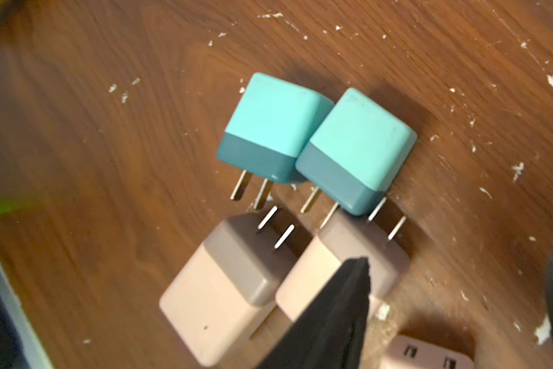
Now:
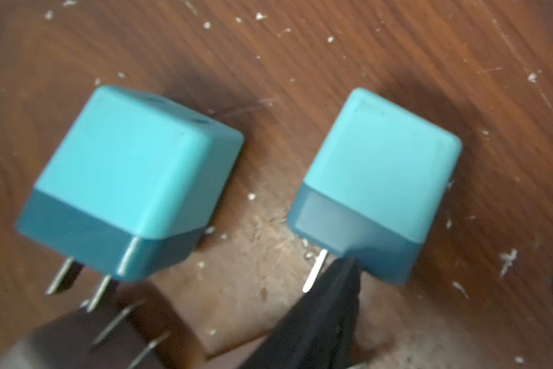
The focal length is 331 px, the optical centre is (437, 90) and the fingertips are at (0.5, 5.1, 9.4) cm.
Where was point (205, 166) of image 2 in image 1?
[316, 114]
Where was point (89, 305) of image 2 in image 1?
[254, 205]
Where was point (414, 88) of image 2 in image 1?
[442, 62]
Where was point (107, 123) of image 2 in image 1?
[262, 91]
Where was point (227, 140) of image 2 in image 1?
[326, 101]
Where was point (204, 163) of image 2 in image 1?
[316, 112]
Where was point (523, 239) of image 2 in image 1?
[527, 155]
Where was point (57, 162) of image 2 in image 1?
[236, 117]
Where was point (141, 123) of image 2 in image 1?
[280, 90]
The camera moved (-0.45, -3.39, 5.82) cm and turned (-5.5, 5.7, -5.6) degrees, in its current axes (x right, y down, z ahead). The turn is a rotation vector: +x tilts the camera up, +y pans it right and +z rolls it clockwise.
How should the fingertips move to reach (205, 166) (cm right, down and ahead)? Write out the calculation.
Match in image 1: (316, 114)
Lens distortion: small
With the camera's turn undone = (316, 114) rotated by (5.5, -5.7, 5.6) degrees = (277, 68)
Disparity in y = 68 - 166 = -98 px
Pixels from centre = 68 - 90 = -22 px
Depth = (focal length * move down - pixels from centre * move ahead) / disparity = (331 * (-3.39) - (-22) * 5.82) / (-98) = (-1122.09 - (-128.04)) / (-98) = -994.05 / (-98) = 10.1 cm
Right of the camera = (x - centre x) * depth / focal length = (205 - 437) * 10.1 / 331 = -7.1 cm
Down from the camera = (y - centre y) * depth / focal length = (166 - 90) * 10.1 / 331 = 2.3 cm
Offset = (right, down, depth) - fingertips = (-7.1, 2.3, 10.1) - (0.5, 5.1, 9.4) = (-7.6, -2.8, 0.7) cm
Between the fingers? no
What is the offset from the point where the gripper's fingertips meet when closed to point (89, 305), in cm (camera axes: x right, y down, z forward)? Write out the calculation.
Match in image 1: (254, 205)
Lens distortion: small
With the camera's turn undone = (254, 205) rotated by (5.5, -5.7, 5.6) degrees = (205, 156)
Disparity in y = 156 - 305 = -149 px
Pixels from centre = 156 - 90 = 66 px
Depth = (focal length * move down - pixels from centre * move ahead) / disparity = (331 * (-3.39) - 66 * 5.82) / (-149) = (-1122.09 - 384.12) / (-149) = -1506.21 / (-149) = 10.1 cm
Right of the camera ≈ -10.7 cm
Down from the camera ≈ 6.2 cm
Offset = (right, down, depth) - fingertips = (-10.7, 6.2, 10.1) - (0.5, 5.1, 9.4) = (-11.2, 1.1, 0.7) cm
Between the fingers? no
